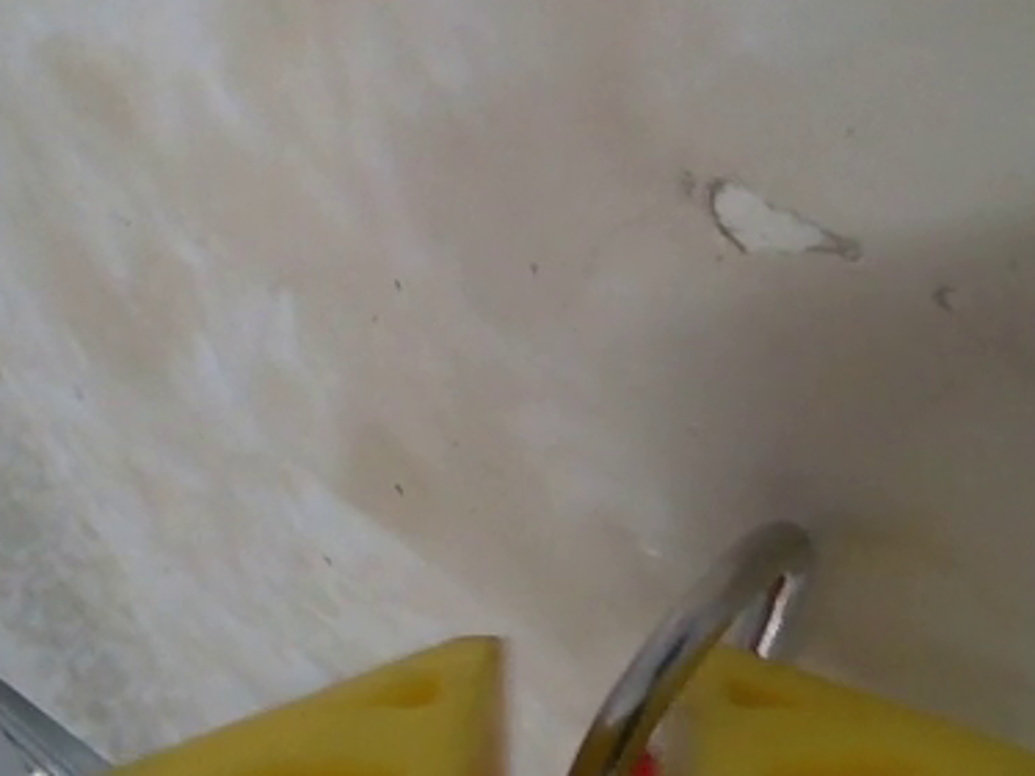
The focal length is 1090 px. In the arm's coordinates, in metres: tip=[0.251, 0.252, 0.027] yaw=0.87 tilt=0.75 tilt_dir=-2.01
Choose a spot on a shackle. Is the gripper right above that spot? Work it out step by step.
Shackle: at (661, 669)
Going straight down, the gripper lands at: (702, 570)
Gap right in the picture ~ 0.008 m (measured in the arm's xy plane; from this camera angle, the point appears left of the landing spot)
Gap up in the picture ~ 0.009 m (measured in the arm's xy plane; from this camera angle, the point appears below the landing spot)
Picture right, in the arm's axes = (cos(yaw), sin(yaw)) = (cos(0.87), sin(0.87)) = (0.645, 0.764)
Picture up, in the arm's axes = (-sin(yaw), cos(yaw)) = (-0.764, 0.645)
Move = gap right * picture right + gap up * picture up = 0.008 * (0.645, 0.764) + 0.009 * (-0.764, 0.645) = (-0.002, 0.012) m
Target = tip + move = (0.251, 0.252) + (-0.002, 0.012) = (0.249, 0.264) m
Distance to move = sqrt((-0.002)**2 + 0.012**2) = 0.012 m
Lined up (within 0.02 m)? 0.012 < 0.02, so yes
